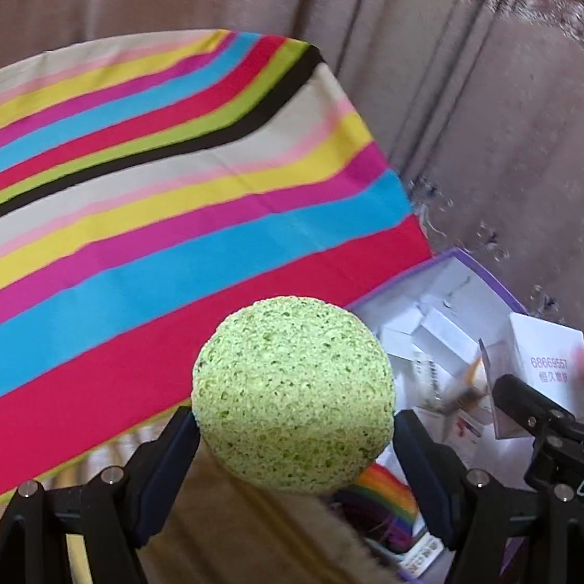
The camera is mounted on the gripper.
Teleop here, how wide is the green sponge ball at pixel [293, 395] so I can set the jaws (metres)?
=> I'd say 0.073 m.
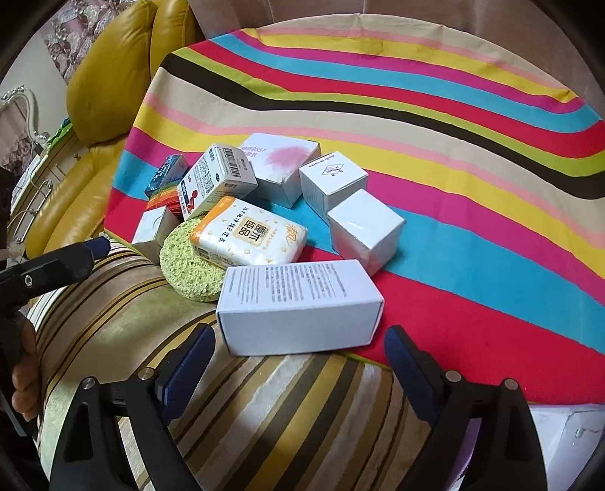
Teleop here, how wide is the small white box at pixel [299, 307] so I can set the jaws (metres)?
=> I'd say 0.049 m.
